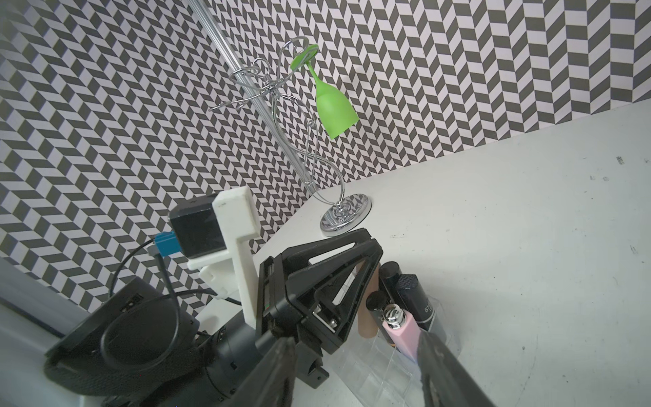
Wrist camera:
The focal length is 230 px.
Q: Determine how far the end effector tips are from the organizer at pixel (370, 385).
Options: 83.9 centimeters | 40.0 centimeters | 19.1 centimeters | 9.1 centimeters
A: 19.1 centimeters
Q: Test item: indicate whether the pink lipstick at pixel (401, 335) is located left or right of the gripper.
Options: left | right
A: right
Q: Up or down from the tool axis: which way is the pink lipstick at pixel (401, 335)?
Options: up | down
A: down
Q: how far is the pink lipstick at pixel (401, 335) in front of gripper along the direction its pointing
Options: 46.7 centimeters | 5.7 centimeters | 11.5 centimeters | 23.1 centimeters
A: 5.7 centimeters
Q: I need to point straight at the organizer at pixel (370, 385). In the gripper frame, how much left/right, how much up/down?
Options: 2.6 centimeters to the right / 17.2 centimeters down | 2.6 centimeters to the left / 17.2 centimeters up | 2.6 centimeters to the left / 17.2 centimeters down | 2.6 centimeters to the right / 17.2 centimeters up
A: 2.6 centimeters to the right / 17.2 centimeters down
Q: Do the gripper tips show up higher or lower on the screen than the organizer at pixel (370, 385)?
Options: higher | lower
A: higher
